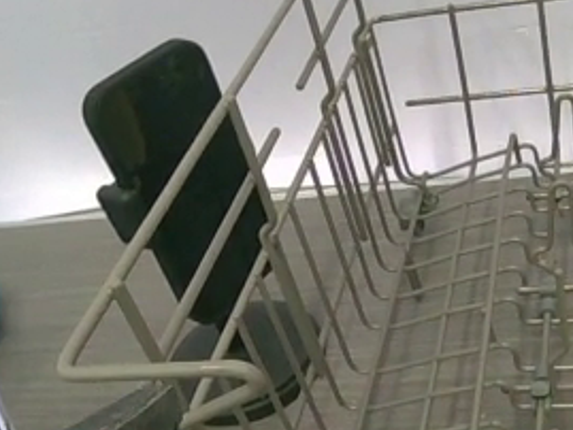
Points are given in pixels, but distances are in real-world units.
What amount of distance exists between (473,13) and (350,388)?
1.040 feet

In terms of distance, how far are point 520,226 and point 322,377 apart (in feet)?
0.638

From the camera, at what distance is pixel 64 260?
0.792m

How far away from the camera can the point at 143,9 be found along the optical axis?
0.755 metres

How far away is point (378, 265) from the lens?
0.641m

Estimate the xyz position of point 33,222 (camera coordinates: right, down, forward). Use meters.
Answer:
(-0.243, 0.011, 0.872)

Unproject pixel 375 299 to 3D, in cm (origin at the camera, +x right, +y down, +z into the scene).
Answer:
(6.6, 6.2, 60.8)

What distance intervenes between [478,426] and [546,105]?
0.999 ft

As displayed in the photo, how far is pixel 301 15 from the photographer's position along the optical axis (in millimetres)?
715

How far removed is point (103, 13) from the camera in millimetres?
768

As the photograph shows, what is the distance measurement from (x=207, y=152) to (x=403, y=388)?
0.192 meters

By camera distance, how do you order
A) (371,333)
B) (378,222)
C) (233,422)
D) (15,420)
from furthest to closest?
1. (378,222)
2. (15,420)
3. (371,333)
4. (233,422)

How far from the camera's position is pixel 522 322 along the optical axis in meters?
0.531

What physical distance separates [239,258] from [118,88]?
0.124 m

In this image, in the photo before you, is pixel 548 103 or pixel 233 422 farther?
pixel 548 103

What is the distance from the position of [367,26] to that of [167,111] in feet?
0.636

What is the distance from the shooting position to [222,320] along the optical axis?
1.671 ft

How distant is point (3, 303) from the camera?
75.9 cm

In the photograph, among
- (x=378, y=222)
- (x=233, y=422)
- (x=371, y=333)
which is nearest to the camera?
(x=233, y=422)

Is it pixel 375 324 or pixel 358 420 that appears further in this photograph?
pixel 375 324

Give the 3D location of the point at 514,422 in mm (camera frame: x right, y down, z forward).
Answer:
(133, 121, 466)

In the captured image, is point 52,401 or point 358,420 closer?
point 358,420

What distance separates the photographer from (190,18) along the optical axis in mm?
746
